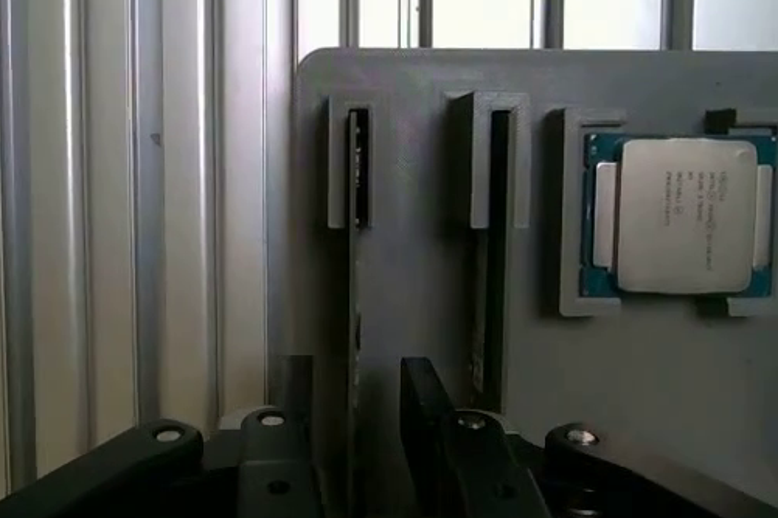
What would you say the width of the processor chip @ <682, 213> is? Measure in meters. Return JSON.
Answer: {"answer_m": 0.04}
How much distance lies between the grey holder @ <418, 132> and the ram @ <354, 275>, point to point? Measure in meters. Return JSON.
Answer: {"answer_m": 0.05}
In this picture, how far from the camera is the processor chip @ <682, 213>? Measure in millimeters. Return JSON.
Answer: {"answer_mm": 165}
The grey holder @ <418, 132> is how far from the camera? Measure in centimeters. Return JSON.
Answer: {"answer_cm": 18}
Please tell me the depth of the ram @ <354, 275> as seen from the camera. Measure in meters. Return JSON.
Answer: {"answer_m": 0.16}
